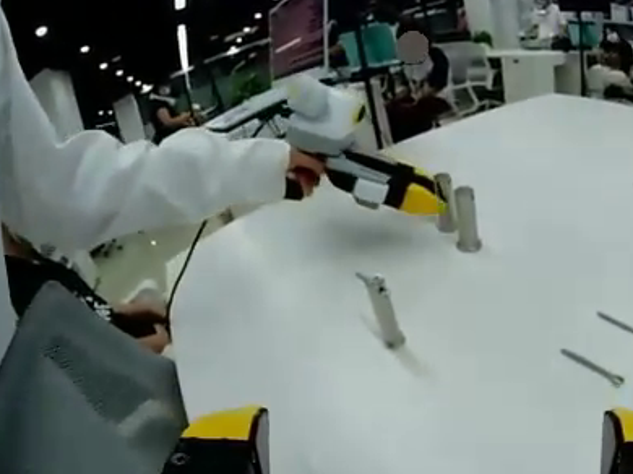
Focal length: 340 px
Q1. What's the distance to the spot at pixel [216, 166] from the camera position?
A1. In this image, the depth of the spot at pixel [216, 166] is roughly 347mm.

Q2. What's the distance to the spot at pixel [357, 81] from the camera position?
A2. In this image, the depth of the spot at pixel [357, 81] is roughly 2094mm.

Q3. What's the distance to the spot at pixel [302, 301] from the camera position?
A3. In this image, the depth of the spot at pixel [302, 301] is roughly 345mm.

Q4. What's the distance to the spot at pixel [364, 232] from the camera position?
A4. In this image, the depth of the spot at pixel [364, 232] is roughly 419mm.

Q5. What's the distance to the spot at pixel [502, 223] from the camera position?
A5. In this image, the depth of the spot at pixel [502, 223] is roughly 342mm.

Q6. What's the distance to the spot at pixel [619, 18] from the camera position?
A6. In this image, the depth of the spot at pixel [619, 18] is roughly 2581mm.

